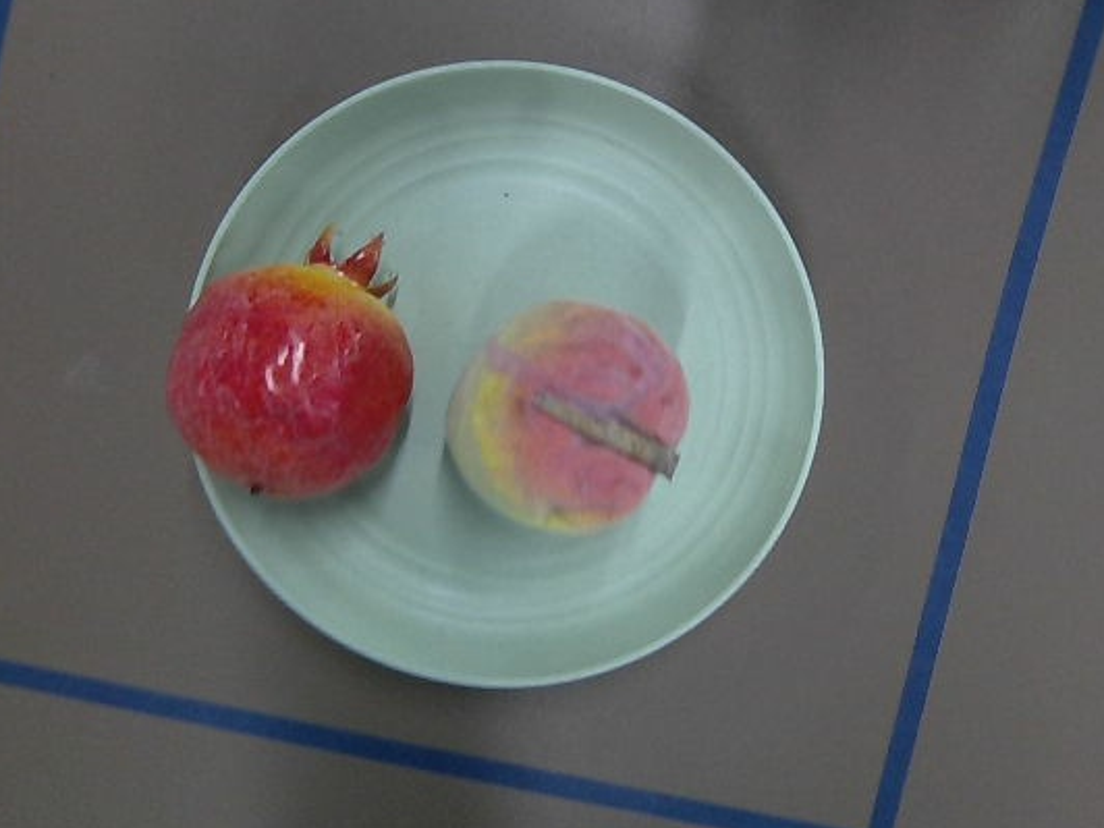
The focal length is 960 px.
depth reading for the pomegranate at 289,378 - 30 cm.
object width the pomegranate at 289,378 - 8 cm.
